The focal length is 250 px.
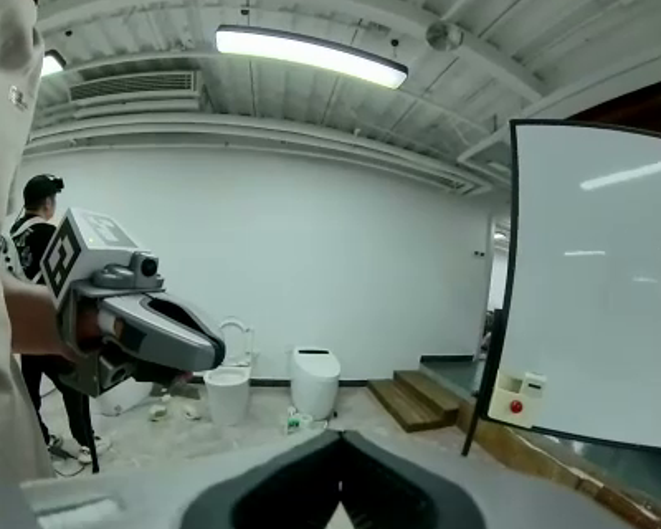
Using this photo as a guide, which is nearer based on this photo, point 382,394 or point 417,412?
point 417,412

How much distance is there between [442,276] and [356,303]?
1.19m

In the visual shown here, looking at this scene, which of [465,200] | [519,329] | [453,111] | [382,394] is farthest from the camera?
[465,200]

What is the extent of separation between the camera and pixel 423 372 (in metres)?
2.69

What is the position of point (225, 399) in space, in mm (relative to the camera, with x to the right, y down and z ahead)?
(-818, 1001, 1647)

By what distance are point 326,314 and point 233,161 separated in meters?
1.91

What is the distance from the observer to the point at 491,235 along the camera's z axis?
311.2 cm

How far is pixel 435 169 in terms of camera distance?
2.60 metres

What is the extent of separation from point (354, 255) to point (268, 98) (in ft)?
6.03

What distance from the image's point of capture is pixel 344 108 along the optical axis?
2356 millimetres

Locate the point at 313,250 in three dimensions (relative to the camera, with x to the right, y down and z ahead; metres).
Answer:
(-0.182, -0.150, 2.629)

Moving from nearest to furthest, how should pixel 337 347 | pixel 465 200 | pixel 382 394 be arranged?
pixel 382 394 < pixel 337 347 < pixel 465 200

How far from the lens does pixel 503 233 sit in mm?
3251

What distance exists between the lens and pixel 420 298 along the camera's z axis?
2875mm

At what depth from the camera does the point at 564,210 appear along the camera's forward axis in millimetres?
520

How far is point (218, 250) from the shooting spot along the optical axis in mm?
2430

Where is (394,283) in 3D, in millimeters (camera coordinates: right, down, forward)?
(734, 210, 2807)

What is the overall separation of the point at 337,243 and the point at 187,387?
214.0 centimetres

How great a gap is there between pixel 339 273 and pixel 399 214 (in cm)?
100.8

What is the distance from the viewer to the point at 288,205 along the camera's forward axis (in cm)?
260.4

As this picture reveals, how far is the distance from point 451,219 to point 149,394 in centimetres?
390.4

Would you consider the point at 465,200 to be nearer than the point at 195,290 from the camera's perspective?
No

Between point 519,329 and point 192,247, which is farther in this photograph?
point 192,247
